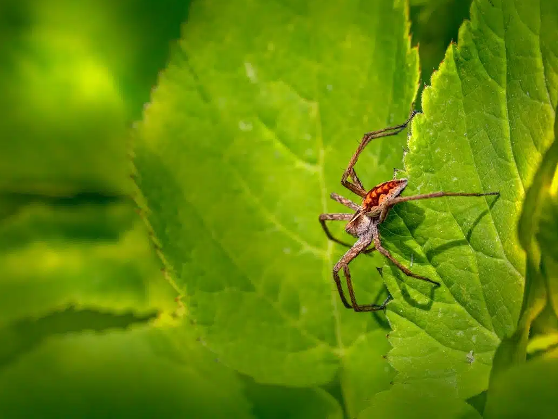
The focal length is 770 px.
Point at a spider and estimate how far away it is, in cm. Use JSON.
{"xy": [373, 218], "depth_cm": 12.7}
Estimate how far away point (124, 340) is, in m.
0.120
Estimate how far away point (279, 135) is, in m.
0.109
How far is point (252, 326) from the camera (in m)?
0.108
